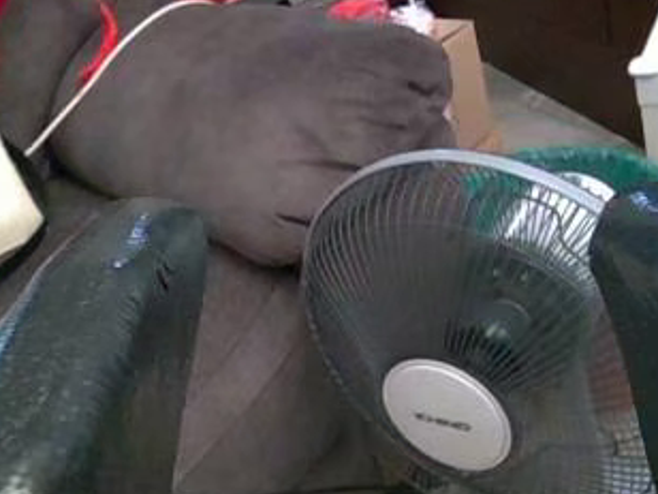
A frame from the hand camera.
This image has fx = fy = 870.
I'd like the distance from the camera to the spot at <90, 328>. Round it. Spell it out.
three inches
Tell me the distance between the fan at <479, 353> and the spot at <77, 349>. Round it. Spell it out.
twenty-three inches
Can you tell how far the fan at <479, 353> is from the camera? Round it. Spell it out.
twenty-five inches
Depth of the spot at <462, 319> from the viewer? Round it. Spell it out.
twenty-six inches
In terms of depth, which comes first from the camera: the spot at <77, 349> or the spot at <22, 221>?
the spot at <77, 349>
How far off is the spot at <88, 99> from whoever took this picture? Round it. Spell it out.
forty-one inches
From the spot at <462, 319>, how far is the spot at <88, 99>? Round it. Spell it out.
twenty-four inches
